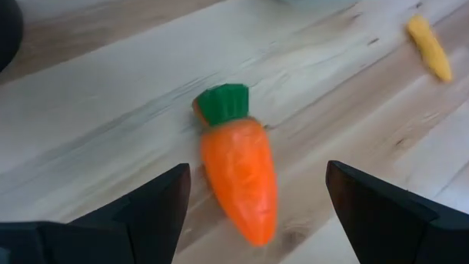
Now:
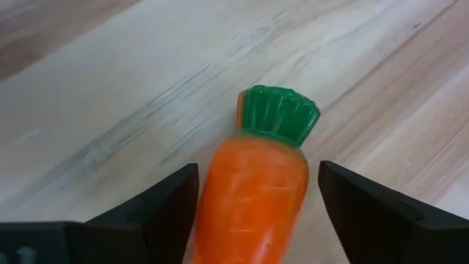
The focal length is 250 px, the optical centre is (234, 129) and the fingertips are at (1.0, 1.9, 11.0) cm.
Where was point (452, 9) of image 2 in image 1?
[388, 58]
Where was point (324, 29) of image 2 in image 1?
[302, 57]
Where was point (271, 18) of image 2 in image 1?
[267, 44]
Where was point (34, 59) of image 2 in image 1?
[99, 46]
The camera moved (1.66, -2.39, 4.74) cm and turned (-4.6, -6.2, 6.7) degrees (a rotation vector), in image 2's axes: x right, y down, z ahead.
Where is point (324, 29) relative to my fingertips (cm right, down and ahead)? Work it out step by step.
Match in image 1: (302, 57)
Lens distortion: small
Without the rotation = (302, 57) rotated by (4.6, 6.2, -6.7) degrees = (324, 22)
Shift in y = 22 - 29 = -7 px, too small to triangulate
Estimated depth ≈ 13.5 cm
Right of the camera = (x - centre x) * depth / focal length = (324 - 234) * 13.5 / 250 = 4.9 cm
Down from the camera = (y - centre y) * depth / focal length = (29 - 129) * 13.5 / 250 = -5.4 cm
Offset = (right, down, depth) - fingertips = (4.9, -5.4, 13.5) - (1.0, 1.9, 11.0) = (3.9, -7.3, 2.5) cm
Would closing now pinch that exact spot? no
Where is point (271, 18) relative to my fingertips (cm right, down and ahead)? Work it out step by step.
Match in image 1: (267, 44)
Lens distortion: small
Without the rotation = (267, 44) rotated by (4.6, 6.2, -6.7) degrees = (285, 14)
Shift in x = 285 - 271 = 14 px
Pixels from centre = 285 - 234 = 51 px
Depth = (focal length * move right - pixels from centre * move ahead) / shift = (250 * 1.66 - 51 * 4.74) / 14 = (415 - 241.74) / 14 = 173.26 / 14 = 12.4 cm
Right of the camera = (x - centre x) * depth / focal length = (271 - 234) * 12.4 / 250 = 1.8 cm
Down from the camera = (y - centre y) * depth / focal length = (18 - 129) * 12.4 / 250 = -5.5 cm
Offset = (right, down, depth) - fingertips = (1.8, -5.5, 12.4) - (1.0, 1.9, 11.0) = (0.8, -7.4, 1.4) cm
Would closing now pinch that exact spot? no
